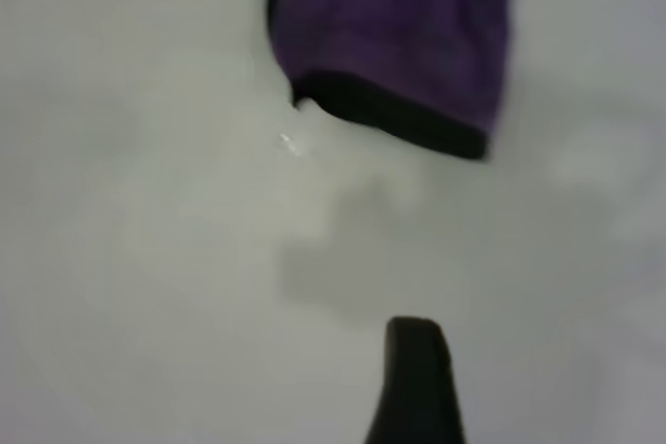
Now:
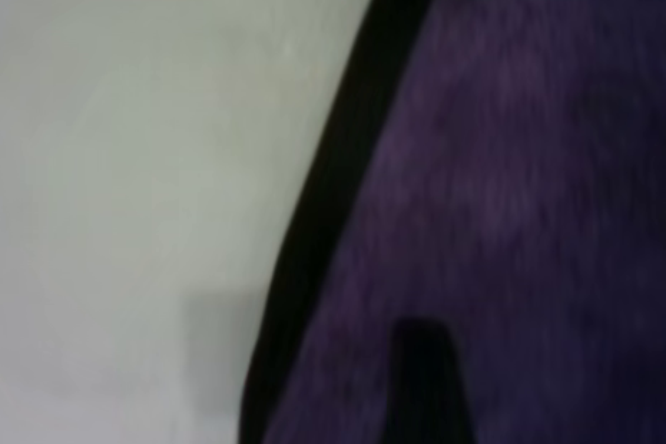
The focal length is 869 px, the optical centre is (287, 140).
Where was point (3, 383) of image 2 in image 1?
[158, 45]
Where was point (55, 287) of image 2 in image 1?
[175, 3]
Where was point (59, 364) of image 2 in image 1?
[179, 35]
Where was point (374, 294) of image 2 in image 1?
out of view
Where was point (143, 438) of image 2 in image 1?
[216, 61]
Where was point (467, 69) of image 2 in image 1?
out of view
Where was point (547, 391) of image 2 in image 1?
[365, 6]
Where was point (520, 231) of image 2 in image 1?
out of view
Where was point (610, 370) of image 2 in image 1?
out of view
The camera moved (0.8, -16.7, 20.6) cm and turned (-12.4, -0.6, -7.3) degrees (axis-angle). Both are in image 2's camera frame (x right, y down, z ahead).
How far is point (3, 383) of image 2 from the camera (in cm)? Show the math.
In image 1: (158, 45)
Lens distortion: small
Without the rotation = (158, 45) rotated by (12.4, 0.6, 7.3) degrees = (187, -169)
Shift in y = -169 − 383 = -552 px
Pixels from centre = -169 − 140 = -309 px
Depth = (focal length × move down − pixels from centre × move ahead) ÷ shift = (869 × (-16.7) − (-309) × 20.6) ÷ (-552) = (-14512.3 − (-6365.4)) ÷ (-552) = -8146.9 ÷ (-552) = 14.8 cm
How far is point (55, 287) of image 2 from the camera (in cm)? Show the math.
In image 1: (175, 3)
Lens distortion: small
Without the rotation = (175, 3) rotated by (12.4, 0.6, 7.3) degrees = (209, -213)
Shift in y = -213 − 287 = -500 px
Pixels from centre = -213 − 140 = -353 px
Depth = (focal length × move down − pixels from centre × move ahead) ÷ shift = (869 × (-16.7) − (-353) × 20.6) ÷ (-500) = (-14512.3 − (-7271.8)) ÷ (-500) = -7240.5 ÷ (-500) = 14.5 cm
